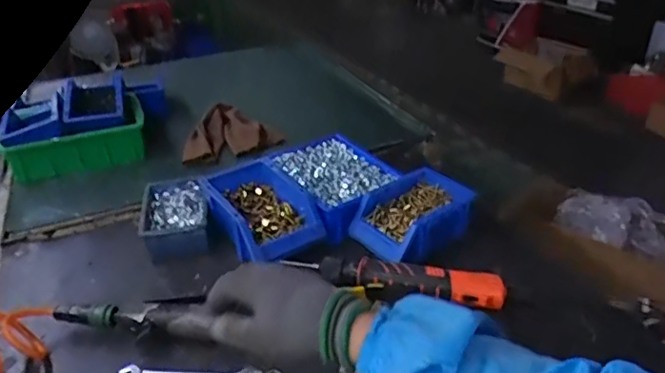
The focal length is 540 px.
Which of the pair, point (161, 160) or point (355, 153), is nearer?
point (355, 153)

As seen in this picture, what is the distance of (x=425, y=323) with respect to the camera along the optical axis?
40.5 centimetres

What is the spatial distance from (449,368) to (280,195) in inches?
19.23

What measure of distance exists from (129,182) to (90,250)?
0.271 meters

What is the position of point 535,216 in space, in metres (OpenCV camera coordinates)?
(0.600, 0.089, 1.605)

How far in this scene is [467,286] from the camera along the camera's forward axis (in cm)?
65.7

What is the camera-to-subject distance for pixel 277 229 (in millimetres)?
778

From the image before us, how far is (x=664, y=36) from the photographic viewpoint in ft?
8.109

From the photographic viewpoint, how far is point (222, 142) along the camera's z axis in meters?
1.071

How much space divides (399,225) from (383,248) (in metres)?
0.038

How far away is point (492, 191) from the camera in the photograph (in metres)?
1.669

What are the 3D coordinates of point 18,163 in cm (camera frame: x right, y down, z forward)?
(-54.7, -4.1, 94.8)

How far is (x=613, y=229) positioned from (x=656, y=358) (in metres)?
0.407

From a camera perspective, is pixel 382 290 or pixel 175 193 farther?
pixel 175 193

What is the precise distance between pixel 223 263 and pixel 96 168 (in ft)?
1.377

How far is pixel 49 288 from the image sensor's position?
73.8cm

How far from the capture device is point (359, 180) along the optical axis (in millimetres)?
839

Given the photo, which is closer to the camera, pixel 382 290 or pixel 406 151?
pixel 382 290

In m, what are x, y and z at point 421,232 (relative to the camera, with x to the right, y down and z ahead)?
(0.117, 0.061, 0.712)

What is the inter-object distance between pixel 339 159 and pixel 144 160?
1.331 ft

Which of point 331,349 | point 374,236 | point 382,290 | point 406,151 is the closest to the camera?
point 331,349

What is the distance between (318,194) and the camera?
812 mm

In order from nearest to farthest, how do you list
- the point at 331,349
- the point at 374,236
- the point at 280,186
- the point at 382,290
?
the point at 331,349
the point at 382,290
the point at 374,236
the point at 280,186
